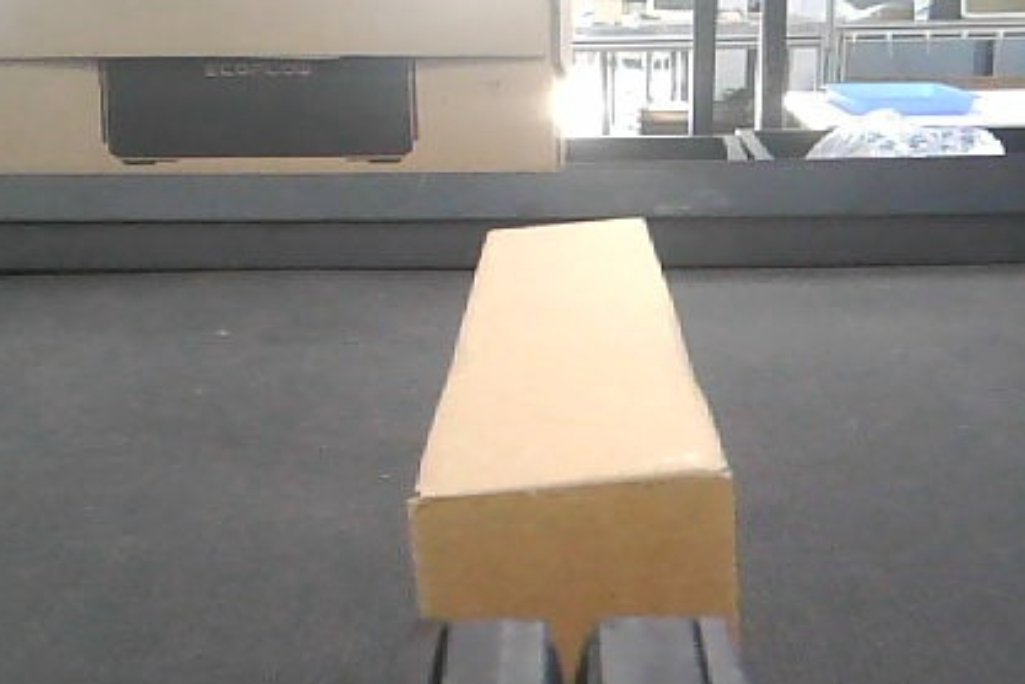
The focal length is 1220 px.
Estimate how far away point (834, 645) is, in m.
0.430
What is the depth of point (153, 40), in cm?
93.3
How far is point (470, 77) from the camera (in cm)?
94.1
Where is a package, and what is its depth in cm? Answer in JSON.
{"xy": [576, 434], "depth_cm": 21.2}
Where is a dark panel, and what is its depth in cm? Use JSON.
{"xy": [259, 109], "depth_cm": 95.2}
